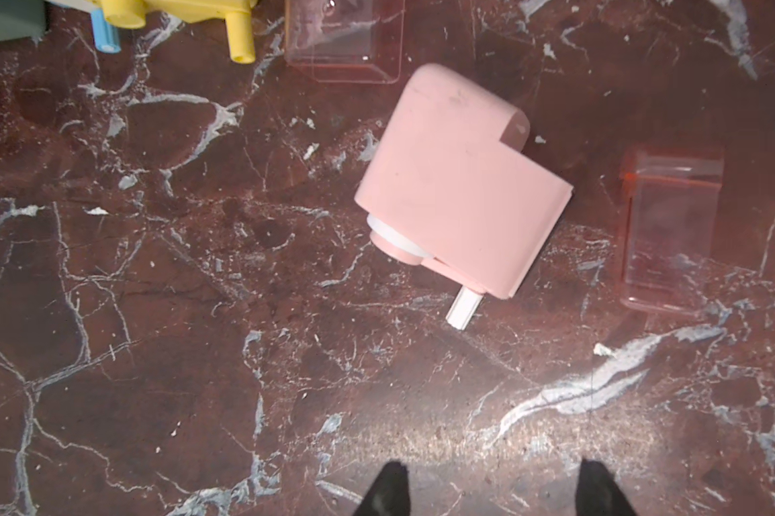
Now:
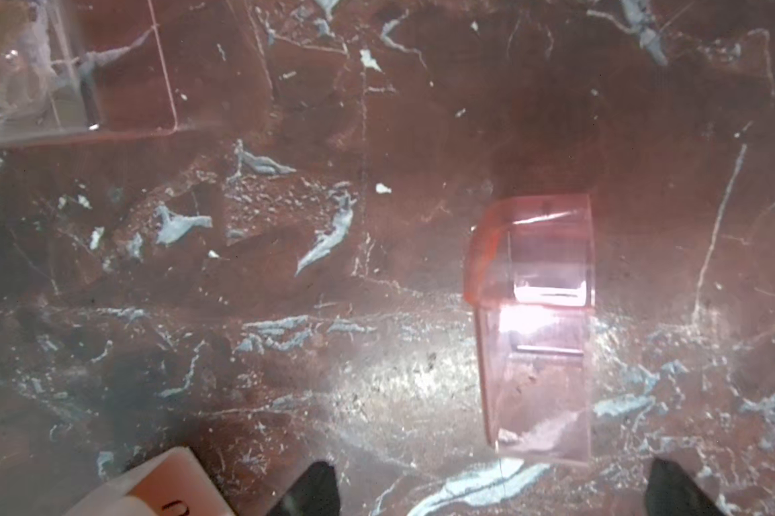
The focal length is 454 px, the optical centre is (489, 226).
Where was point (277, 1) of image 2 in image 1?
[493, 5]
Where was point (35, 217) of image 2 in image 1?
[268, 130]
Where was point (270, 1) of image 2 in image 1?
[488, 5]
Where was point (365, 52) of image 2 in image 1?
[547, 45]
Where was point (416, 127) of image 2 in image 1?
[573, 99]
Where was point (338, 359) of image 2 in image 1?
hidden
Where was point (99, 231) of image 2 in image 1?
[314, 146]
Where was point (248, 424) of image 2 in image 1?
[387, 318]
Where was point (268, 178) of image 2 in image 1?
hidden
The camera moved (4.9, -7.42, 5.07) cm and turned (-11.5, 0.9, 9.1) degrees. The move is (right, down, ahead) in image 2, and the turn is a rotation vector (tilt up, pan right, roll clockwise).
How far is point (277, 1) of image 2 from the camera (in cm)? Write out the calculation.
Same point in image 1: (493, 5)
Lens distortion: small, but non-square pixels can throw off triangulation
Depth ~ 15.0 cm
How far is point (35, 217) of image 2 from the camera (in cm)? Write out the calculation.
Same point in image 1: (268, 130)
Lens distortion: small
Corrected for the turn = (268, 130) rotated by (11.5, -0.9, -9.1) degrees = (225, 69)
Disparity in x = 225 - 35 = 190 px
Pixels from centre = 225 - 489 = -264 px
Depth = (focal length * move right - pixels from centre * move ahead) / disparity = (454 * 4.9 - (-264) * 5.07) / 190 = (2224.6 - (-1338.48)) / 190 = 3563.08 / 190 = 18.8 cm
